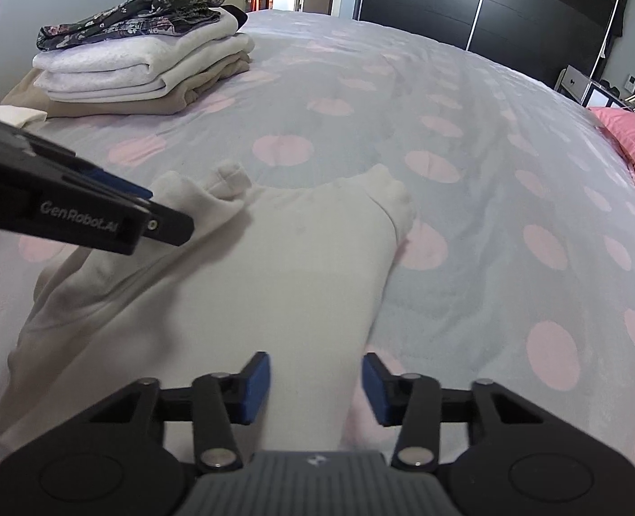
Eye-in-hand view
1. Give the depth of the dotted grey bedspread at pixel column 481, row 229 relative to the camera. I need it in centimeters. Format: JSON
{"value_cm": 33.8}
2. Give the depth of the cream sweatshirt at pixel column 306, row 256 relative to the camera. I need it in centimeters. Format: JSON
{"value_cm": 22.1}
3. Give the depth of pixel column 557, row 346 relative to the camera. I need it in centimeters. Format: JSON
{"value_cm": 24.9}
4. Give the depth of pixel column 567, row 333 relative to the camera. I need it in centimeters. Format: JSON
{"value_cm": 26.0}
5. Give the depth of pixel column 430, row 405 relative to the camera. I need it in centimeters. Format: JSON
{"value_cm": 7.5}
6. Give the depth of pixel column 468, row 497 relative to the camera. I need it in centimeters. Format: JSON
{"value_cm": 4.1}
